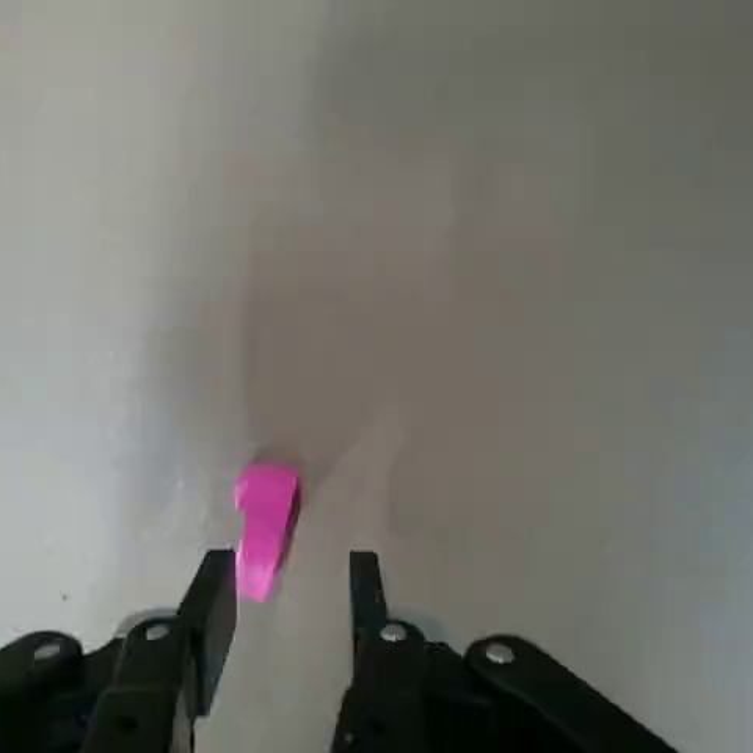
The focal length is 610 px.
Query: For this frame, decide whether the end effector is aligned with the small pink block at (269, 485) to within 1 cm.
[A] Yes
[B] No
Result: [B]
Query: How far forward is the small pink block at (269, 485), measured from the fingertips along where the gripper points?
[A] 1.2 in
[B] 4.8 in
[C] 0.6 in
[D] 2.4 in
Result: [C]
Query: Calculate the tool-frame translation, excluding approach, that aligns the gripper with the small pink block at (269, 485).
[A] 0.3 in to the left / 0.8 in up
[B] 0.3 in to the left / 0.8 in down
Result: [A]
